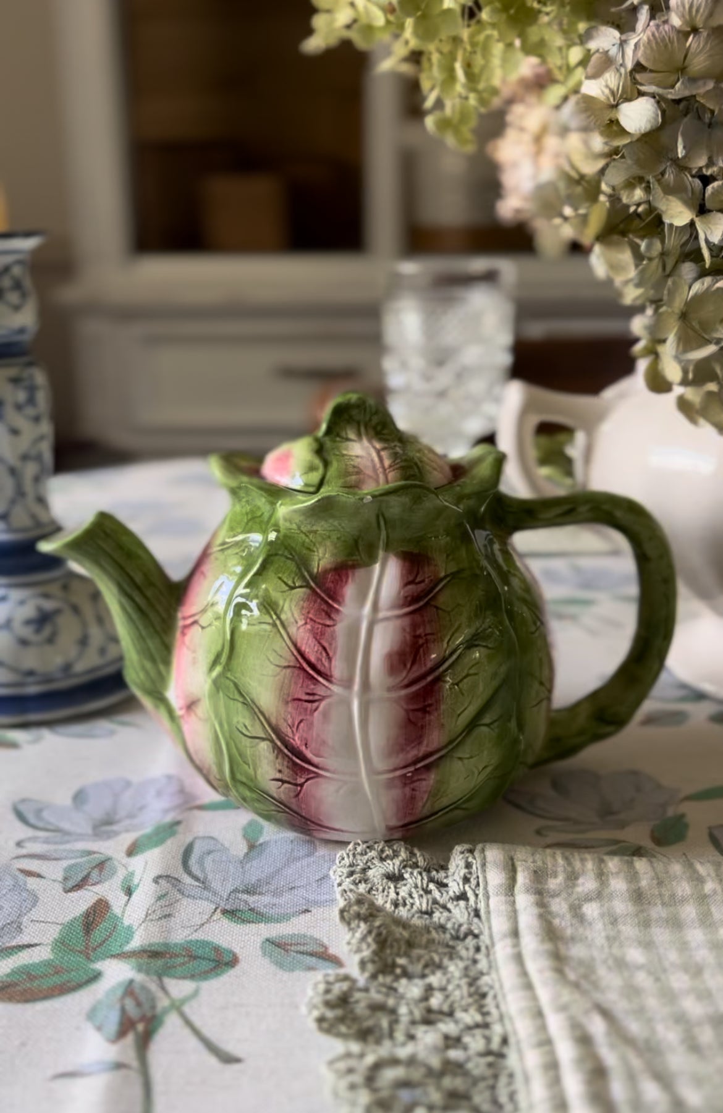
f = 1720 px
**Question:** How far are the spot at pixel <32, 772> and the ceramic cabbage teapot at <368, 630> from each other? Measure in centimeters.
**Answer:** 20 cm.

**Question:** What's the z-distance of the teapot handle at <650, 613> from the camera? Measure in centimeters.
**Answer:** 72 cm.

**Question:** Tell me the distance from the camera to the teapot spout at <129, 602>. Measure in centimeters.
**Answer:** 68 cm.

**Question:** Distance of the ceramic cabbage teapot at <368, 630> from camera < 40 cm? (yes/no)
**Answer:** No.

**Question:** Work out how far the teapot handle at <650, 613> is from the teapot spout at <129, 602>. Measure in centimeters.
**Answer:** 21 cm.

